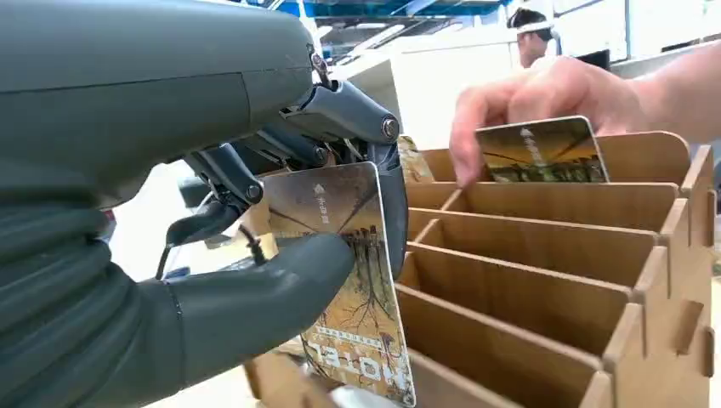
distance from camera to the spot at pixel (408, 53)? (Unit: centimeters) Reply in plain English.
Its depth is about 42.0 cm.
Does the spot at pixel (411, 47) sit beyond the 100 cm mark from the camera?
nope
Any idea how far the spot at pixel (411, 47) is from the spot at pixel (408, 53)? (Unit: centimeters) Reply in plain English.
Straight line: 1.0 cm.
